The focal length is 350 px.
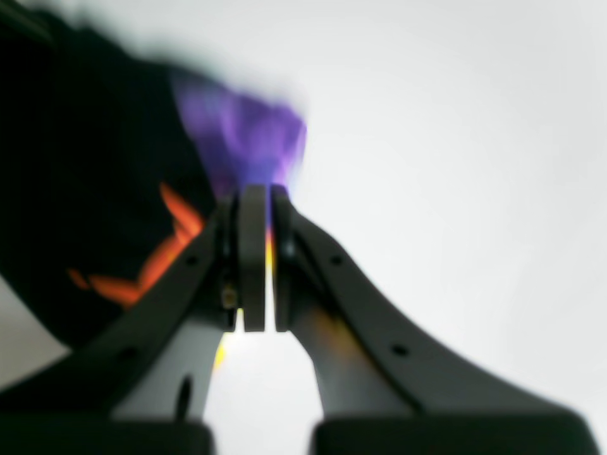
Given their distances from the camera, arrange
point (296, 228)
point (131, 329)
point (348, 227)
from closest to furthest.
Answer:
point (131, 329) < point (296, 228) < point (348, 227)

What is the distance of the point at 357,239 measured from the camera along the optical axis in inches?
8.29

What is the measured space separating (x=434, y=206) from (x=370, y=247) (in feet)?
0.15

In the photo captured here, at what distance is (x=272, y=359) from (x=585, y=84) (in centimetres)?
25.2

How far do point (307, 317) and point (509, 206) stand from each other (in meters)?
0.18

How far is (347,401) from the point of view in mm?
71

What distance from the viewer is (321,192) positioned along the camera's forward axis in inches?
8.53

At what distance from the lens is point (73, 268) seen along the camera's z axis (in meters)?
0.19

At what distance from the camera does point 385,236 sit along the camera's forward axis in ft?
0.69

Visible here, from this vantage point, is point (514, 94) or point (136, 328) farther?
point (514, 94)

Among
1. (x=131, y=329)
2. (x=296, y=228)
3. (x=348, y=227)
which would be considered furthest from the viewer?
(x=348, y=227)

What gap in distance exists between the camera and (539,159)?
0.22 meters

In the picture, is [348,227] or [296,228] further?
[348,227]

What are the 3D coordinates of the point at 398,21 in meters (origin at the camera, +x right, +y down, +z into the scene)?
(0.063, -0.140, 0.243)

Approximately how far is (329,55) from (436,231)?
0.14 metres

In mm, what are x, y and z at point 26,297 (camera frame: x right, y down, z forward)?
(-170, 44, 194)

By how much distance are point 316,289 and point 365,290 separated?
0.037 feet

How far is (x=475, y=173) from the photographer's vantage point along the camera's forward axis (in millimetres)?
219

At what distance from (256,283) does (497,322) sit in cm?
16.6

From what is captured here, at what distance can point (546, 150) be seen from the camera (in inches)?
8.72

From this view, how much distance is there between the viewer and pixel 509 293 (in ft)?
0.68

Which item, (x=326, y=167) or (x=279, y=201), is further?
(x=326, y=167)

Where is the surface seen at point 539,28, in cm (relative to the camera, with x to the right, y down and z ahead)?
(15.0, -12.8, 23.9)
